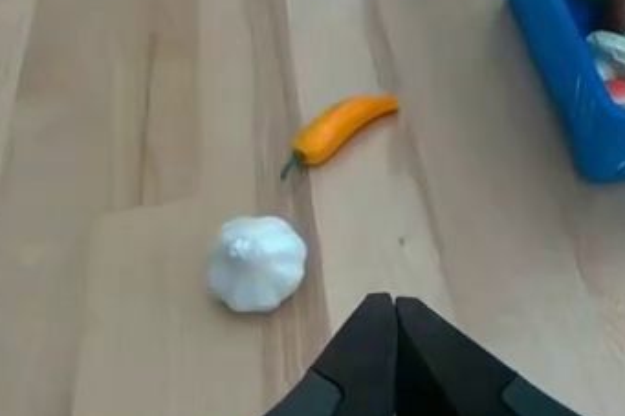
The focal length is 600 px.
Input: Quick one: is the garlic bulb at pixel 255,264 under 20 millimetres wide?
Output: No
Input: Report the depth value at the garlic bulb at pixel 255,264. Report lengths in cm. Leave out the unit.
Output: 20.5
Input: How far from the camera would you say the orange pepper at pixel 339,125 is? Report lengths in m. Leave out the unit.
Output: 0.252
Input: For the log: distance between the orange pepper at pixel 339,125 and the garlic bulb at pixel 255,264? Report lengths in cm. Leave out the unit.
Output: 7.8
